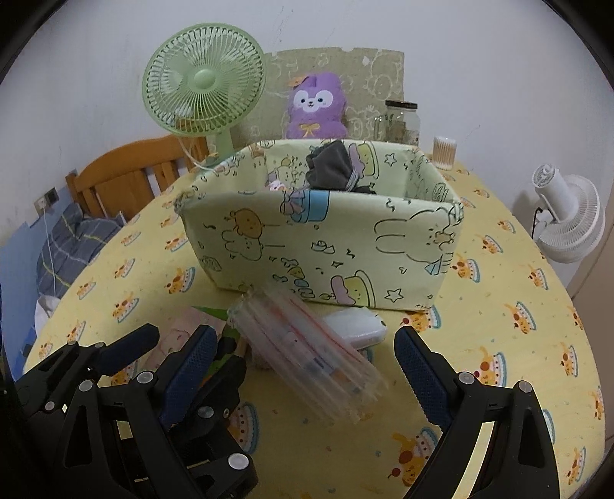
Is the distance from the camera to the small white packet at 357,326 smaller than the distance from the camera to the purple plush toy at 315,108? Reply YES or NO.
YES
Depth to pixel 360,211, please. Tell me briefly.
It's about 13 cm away.
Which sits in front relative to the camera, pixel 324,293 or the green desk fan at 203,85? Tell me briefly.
The closer one is pixel 324,293.
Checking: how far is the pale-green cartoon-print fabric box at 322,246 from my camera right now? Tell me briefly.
Around 15 cm.
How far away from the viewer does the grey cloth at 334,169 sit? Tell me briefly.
Approximately 21 cm.
